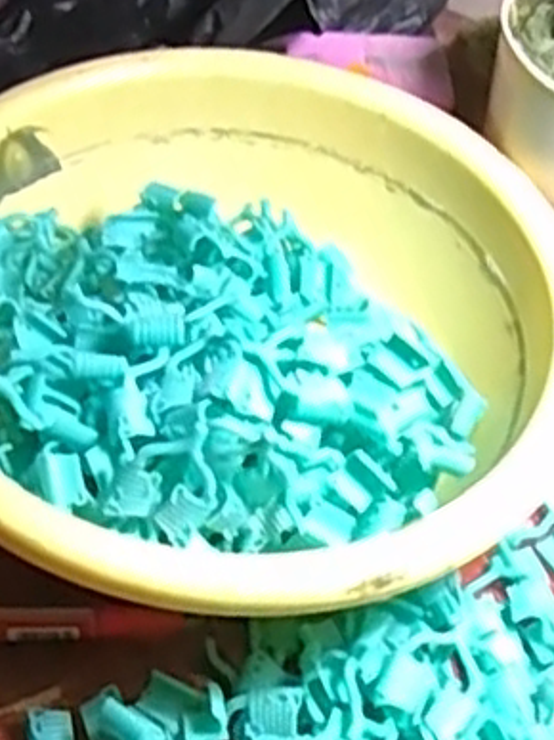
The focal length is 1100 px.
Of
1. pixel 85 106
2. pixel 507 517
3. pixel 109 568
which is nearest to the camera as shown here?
pixel 109 568

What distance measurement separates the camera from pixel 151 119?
429 mm

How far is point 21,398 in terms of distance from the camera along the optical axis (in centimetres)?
31.8

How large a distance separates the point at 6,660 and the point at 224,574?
0.10 m

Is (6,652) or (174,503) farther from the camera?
(6,652)

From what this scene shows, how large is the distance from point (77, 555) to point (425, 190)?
0.698ft

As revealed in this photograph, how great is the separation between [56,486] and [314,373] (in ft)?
0.27

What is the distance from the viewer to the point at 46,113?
0.41m

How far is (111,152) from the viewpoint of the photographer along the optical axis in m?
0.43

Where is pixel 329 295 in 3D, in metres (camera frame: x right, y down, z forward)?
(0.019, -0.028, 0.407)

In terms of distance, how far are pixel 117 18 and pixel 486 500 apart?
1.051ft

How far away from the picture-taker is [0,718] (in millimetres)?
330

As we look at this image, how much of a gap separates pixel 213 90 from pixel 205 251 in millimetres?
90

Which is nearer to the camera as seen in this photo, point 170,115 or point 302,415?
point 302,415

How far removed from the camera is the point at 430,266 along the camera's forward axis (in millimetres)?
425

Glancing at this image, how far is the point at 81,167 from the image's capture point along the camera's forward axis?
430 millimetres

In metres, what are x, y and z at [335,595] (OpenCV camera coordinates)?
(0.015, 0.057, 0.290)

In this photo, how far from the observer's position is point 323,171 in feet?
1.45

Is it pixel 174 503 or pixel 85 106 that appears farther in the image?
pixel 85 106

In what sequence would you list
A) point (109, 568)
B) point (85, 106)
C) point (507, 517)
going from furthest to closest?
point (85, 106) > point (507, 517) > point (109, 568)

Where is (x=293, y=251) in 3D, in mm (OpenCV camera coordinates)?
(6, -44, 404)

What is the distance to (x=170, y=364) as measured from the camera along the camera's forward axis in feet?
1.08
